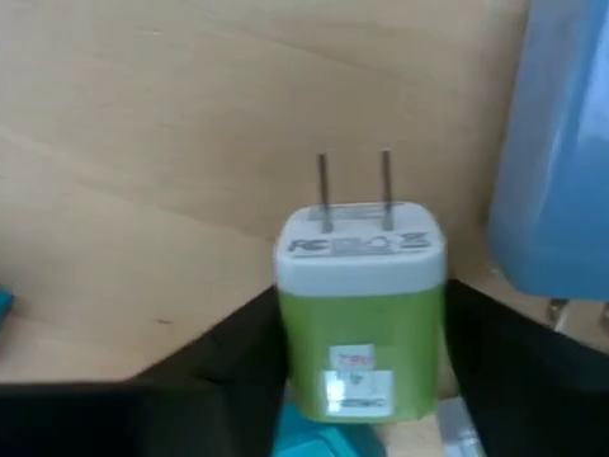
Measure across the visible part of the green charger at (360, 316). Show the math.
Real size ~ 4.8 cm
Endpoints: (360, 203), (360, 422)
Size in the image = 422 - 203 = 219 px
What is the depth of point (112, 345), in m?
0.121
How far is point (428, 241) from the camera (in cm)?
8.1
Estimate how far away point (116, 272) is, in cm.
11.1
